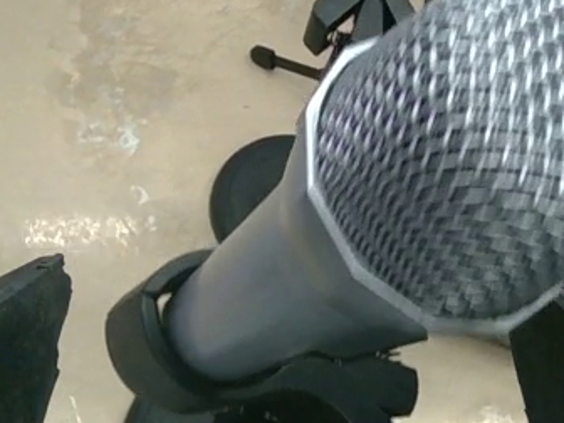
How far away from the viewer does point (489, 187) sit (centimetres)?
About 8.3 centimetres.
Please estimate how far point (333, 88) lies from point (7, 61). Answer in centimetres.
Approximately 47.7 centimetres.
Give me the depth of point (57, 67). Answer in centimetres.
Roughly 52.5 centimetres from the viewpoint.
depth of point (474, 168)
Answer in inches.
It's about 3.3 inches away.
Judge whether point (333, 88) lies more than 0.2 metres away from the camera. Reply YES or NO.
NO.
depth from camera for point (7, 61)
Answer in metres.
Looks like 0.522 metres.
